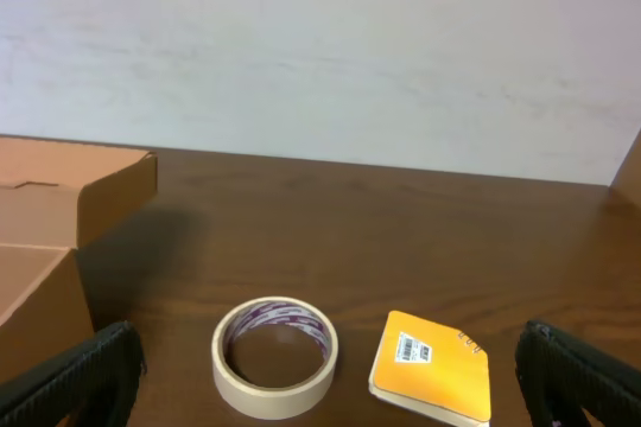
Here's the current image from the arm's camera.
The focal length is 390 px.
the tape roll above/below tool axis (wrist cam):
Down: 15.1 cm.
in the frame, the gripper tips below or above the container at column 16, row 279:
Below.
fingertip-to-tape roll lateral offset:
Left: 4.0 cm.
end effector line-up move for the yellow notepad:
Right: 7.6 cm, down: 14.8 cm.
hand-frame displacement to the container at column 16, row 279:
Left: 18.9 cm, down: 6.2 cm, forward: 12.0 cm.
